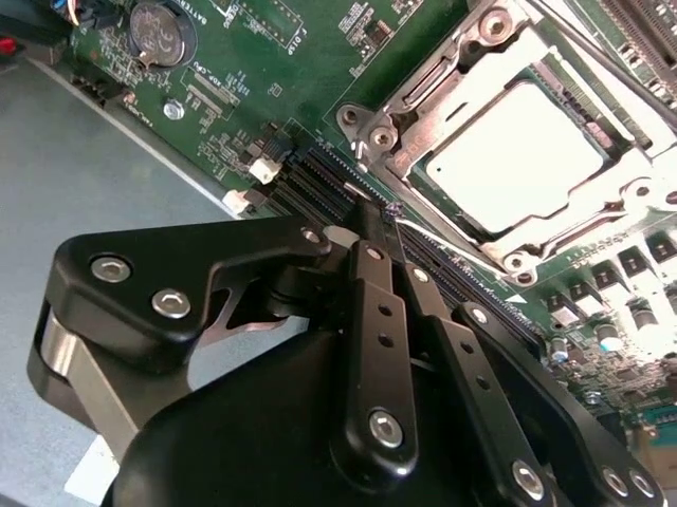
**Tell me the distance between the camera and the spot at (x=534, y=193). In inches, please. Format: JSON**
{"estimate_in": 5.4}

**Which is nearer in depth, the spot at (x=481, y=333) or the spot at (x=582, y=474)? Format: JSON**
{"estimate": "spot at (x=582, y=474)"}

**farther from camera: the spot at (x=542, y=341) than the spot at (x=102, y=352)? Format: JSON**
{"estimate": true}

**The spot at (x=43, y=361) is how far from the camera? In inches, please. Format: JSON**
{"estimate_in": 3.0}

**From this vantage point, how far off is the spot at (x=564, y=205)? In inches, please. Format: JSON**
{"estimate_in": 5.5}

